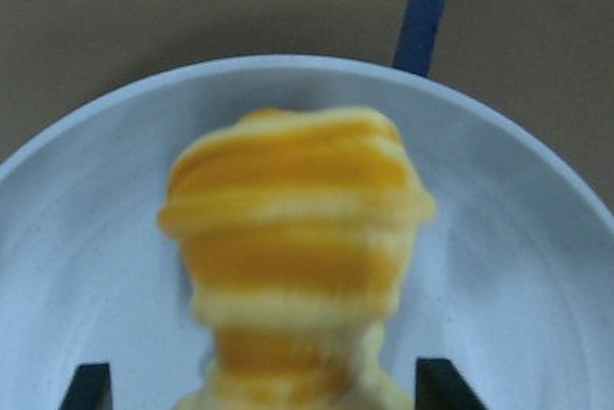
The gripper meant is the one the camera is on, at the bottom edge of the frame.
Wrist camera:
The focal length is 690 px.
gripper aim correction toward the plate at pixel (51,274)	left: 55 mm and up: 19 mm
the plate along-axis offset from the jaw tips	28 mm
